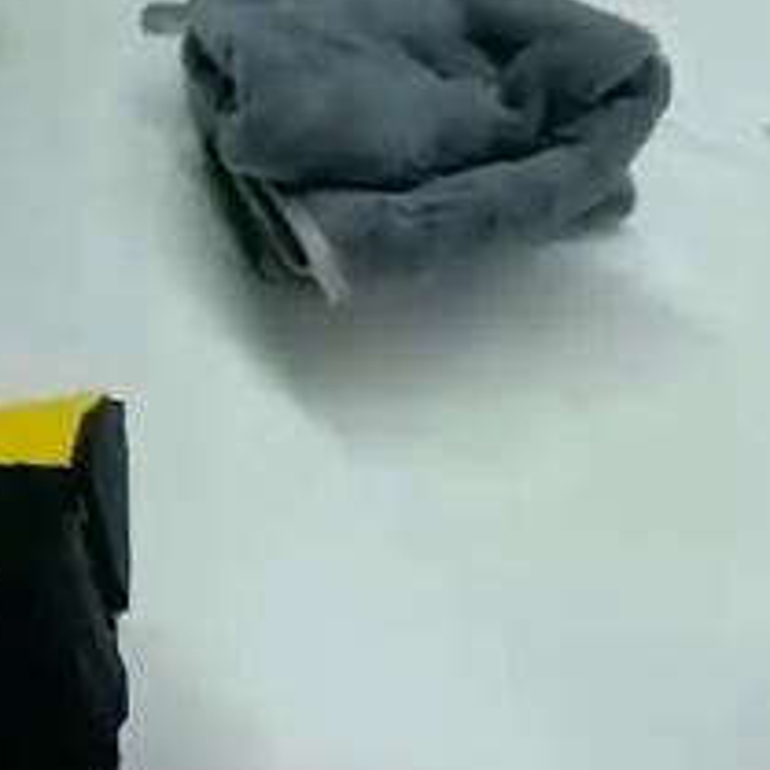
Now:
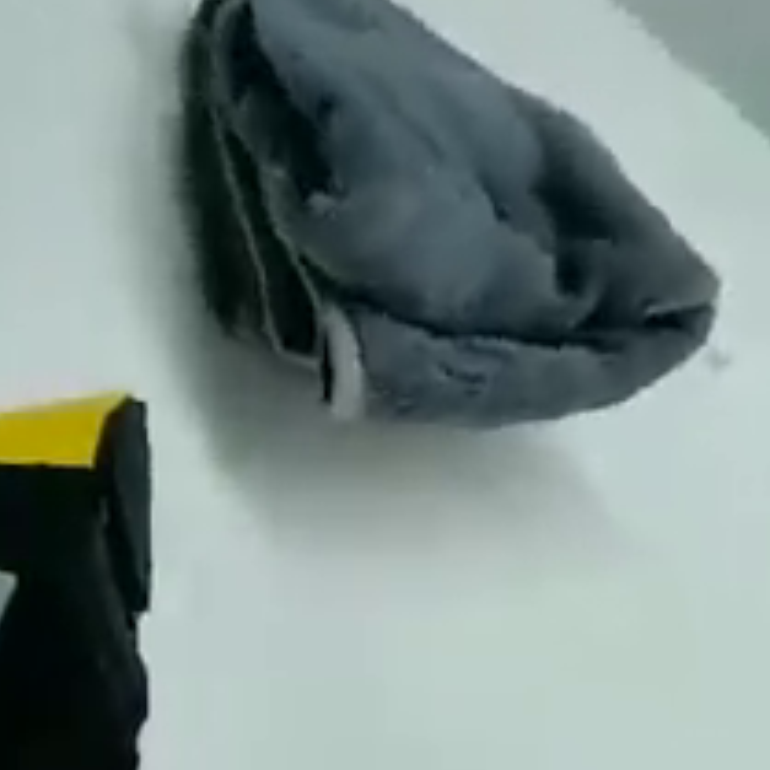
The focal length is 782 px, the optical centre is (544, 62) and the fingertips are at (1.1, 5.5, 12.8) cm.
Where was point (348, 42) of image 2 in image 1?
[270, 6]
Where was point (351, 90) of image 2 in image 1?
[255, 34]
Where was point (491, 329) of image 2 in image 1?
[453, 166]
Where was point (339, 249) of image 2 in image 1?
[262, 148]
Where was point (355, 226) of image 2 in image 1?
[269, 123]
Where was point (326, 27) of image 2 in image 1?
[250, 5]
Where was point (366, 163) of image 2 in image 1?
[259, 71]
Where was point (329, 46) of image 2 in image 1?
[247, 15]
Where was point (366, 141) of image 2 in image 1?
[258, 57]
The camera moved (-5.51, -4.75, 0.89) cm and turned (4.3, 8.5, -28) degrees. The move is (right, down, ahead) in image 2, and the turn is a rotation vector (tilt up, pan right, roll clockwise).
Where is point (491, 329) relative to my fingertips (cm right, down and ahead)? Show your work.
Match in image 1: (453, 166)
Lens distortion: small
With the camera's turn undone = (453, 166) rotated by (-4.3, -8.5, 28) degrees = (281, 142)
Parallax in x = 281 − 491 = -210 px
Pixels from centre = 281 − 544 = -263 px
Depth = (focal length × move right − pixels from centre × move ahead) / parallax = (782 × (-5.51) − (-263) × 0.89) / (-210) = (-4308.82 − (-234.07)) / (-210) = -4074.75 / (-210) = 19.4 cm
Right of the camera ≈ -1.4 cm
Down from the camera ≈ 6.9 cm
Offset = (right, down, depth) − fingertips = (-1.4, 6.9, 19.4) − (1.1, 5.5, 12.8) = (-2.5, 1.4, 6.6) cm
Would closing now pinch that exact spot? no
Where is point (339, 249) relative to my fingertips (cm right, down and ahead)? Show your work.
Match in image 1: (262, 148)
Lens distortion: small
With the camera's turn undone = (262, 148) rotated by (-4.3, -8.5, 28) degrees = (102, 31)
Parallax in x = 102 − 339 = -237 px
Pixels from centre = 102 − 544 = -442 px
Depth = (focal length × move right − pixels from centre × move ahead) / parallax = (782 × (-5.51) − (-442) × 0.89) / (-237) = (-4308.82 − (-393.38)) / (-237) = -3915.44 / (-237) = 16.5 cm
Right of the camera ≈ -4.5 cm
Down from the camera ≈ 4.1 cm
Offset = (right, down, depth) − fingertips = (-4.5, 4.1, 16.5) − (1.1, 5.5, 12.8) = (-5.6, -1.4, 3.7) cm
Would closing now pinch that exact spot? no
